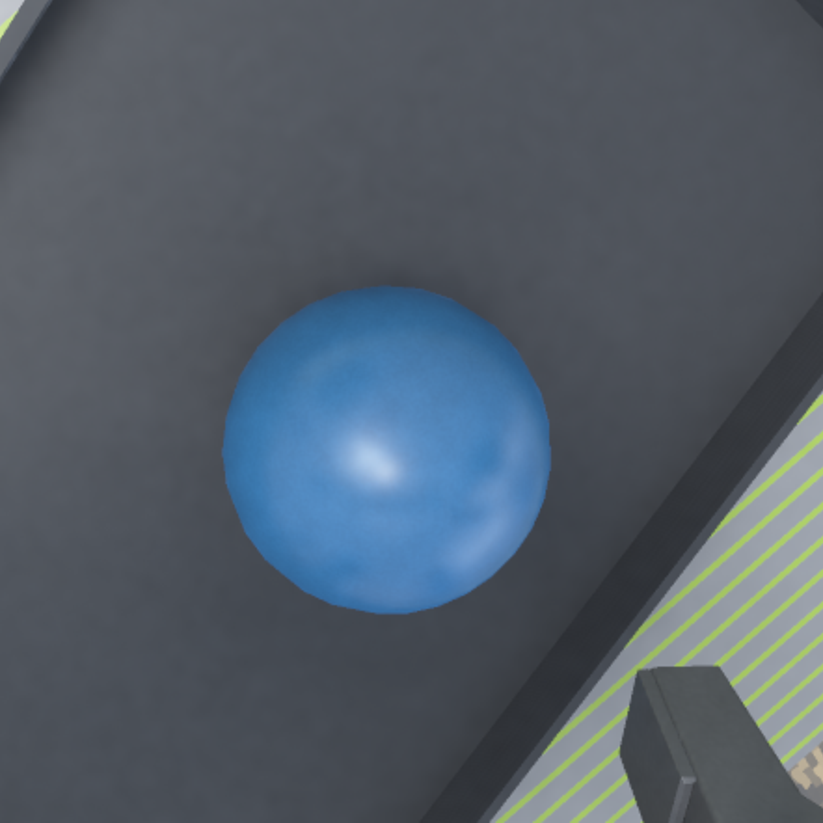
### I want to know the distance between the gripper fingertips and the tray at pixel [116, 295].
approx. 114 mm

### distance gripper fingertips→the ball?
approx. 62 mm

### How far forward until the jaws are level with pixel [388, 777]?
approx. 93 mm

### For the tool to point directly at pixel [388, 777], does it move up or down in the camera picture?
down

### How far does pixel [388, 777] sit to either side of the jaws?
right 36 mm

